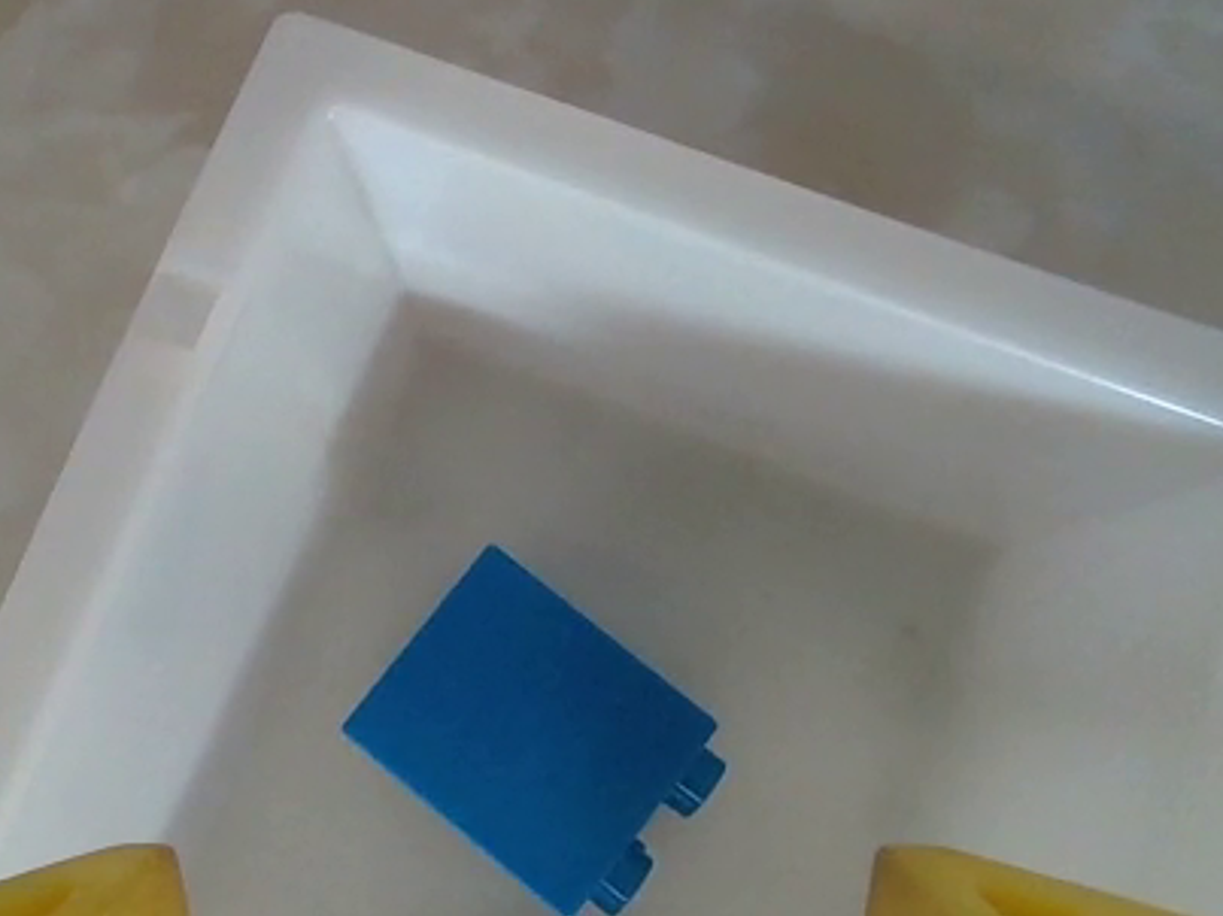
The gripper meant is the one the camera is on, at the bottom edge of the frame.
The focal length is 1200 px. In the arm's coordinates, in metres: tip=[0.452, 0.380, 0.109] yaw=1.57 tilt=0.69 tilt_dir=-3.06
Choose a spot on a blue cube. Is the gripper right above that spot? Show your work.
Blue cube: at (529, 729)
Where the gripper would land: (554, 841)
Error right in the picture ≈ -0.003 m
Error up in the picture ≈ 0.014 m
Picture right, in the arm's axes = (cos(yaw), sin(yaw)) = (cos(1.57), sin(1.57)) = (0.001, 1.000)
Picture up, in the arm's axes = (-sin(yaw), cos(yaw)) = (-1.000, 0.001)
Move = error right * picture right + error up * picture up = -0.003 * (0.001, 1.000) + 0.014 * (-1.000, 0.001) = (-0.014, -0.003) m
New position = tip + move = (0.452, 0.380) + (-0.014, -0.003) = (0.438, 0.377) m
Length of the move = sqrt((-0.014)^2 + (-0.003)^2) = 0.014 m
Lined up (within 0.02 m)? 0.014 < 0.02, so yes
